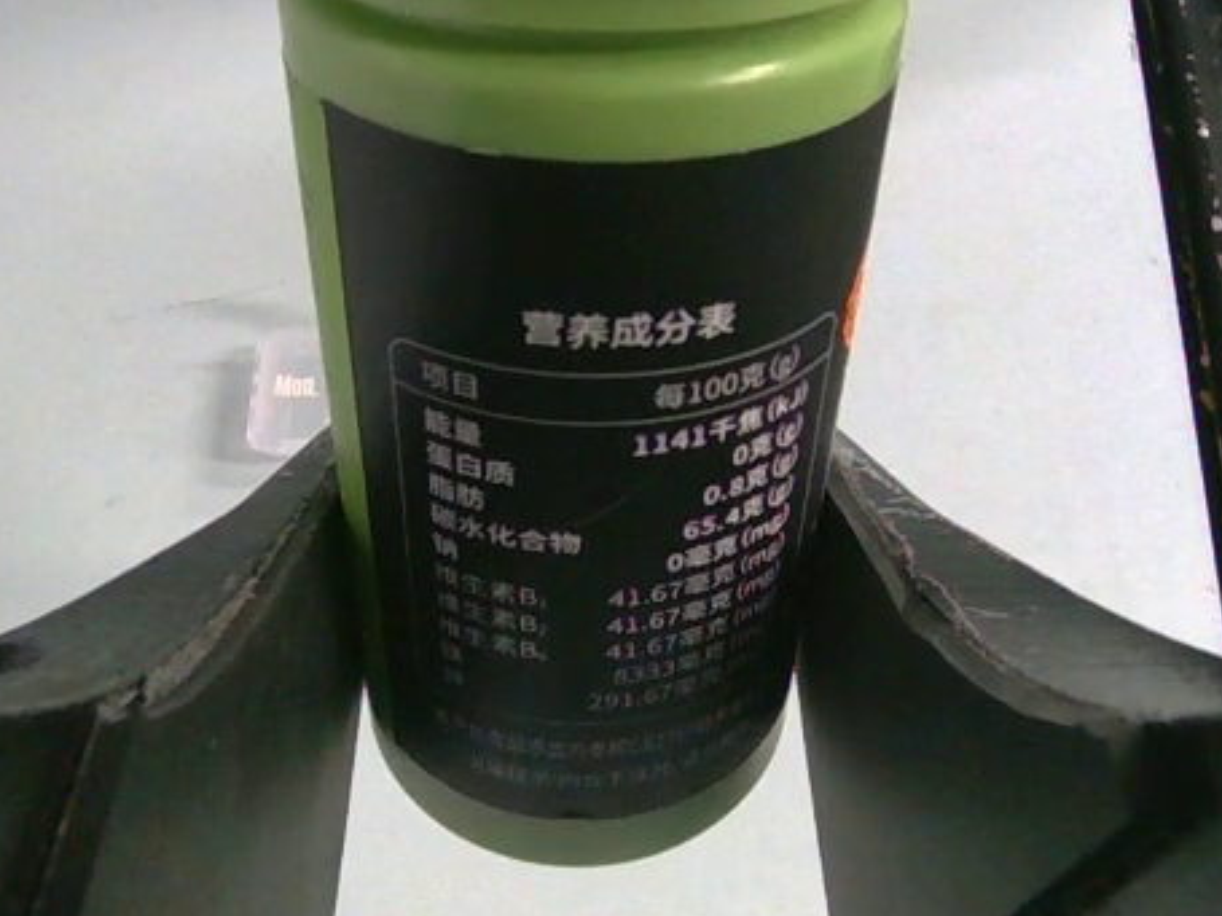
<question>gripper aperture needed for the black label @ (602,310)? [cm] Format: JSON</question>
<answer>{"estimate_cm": 3.9}</answer>
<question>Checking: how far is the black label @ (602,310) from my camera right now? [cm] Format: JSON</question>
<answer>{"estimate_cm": 8.1}</answer>
